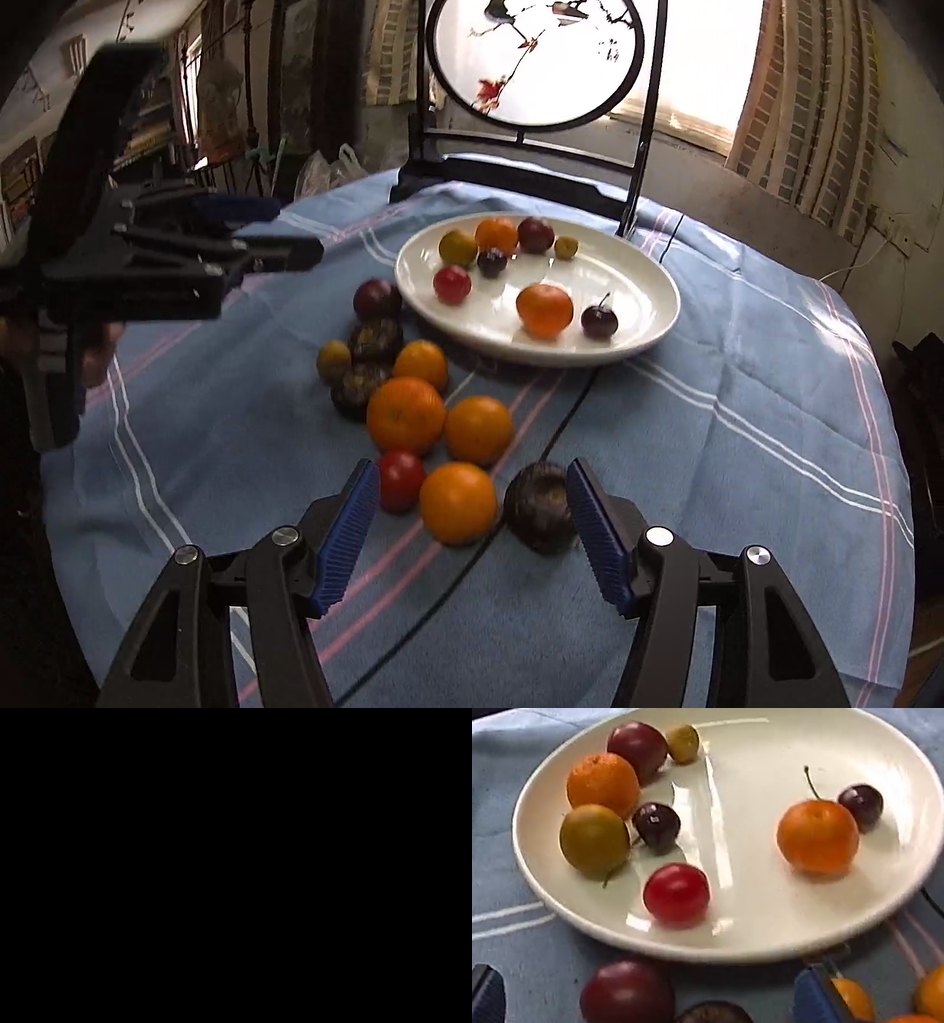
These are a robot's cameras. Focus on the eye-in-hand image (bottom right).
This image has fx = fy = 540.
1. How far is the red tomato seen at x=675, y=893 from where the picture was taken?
approx. 25.1 centimeters
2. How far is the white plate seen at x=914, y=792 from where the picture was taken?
approx. 29.1 centimeters
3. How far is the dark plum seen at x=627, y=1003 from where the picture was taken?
approx. 20.7 centimeters
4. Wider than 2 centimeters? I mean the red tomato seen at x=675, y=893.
yes
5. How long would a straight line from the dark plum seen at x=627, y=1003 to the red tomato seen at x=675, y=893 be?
approx. 6.4 centimeters
